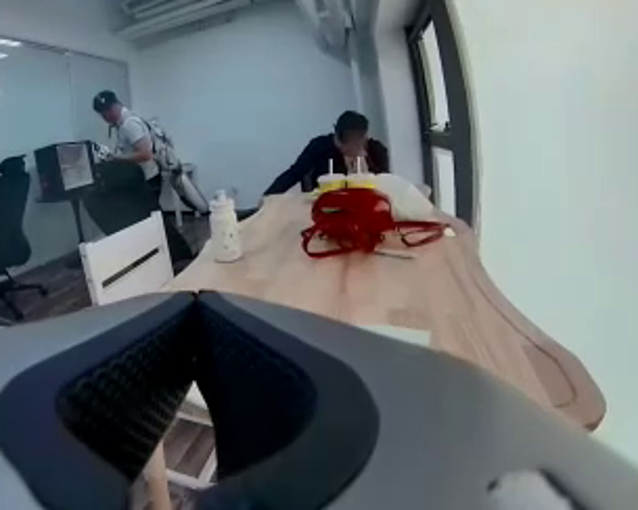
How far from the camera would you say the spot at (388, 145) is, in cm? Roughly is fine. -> 262 cm
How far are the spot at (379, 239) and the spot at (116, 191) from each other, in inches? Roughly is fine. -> 43 in
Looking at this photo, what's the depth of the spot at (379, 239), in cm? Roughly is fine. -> 90 cm
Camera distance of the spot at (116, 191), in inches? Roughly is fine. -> 47 in
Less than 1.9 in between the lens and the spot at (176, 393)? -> no
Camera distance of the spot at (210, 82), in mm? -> 3447 mm
